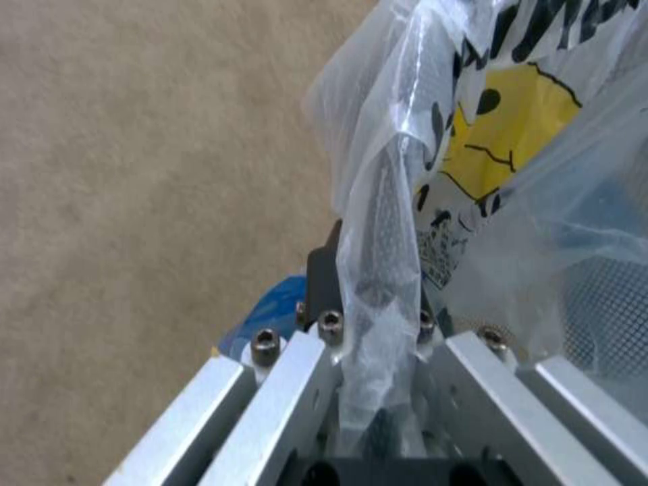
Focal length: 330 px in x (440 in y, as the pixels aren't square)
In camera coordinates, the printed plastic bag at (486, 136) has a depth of 7.1 in.
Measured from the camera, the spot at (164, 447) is 2.6 in away.
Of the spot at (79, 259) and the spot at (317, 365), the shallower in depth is the spot at (317, 365).
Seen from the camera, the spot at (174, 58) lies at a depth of 22.5 in.
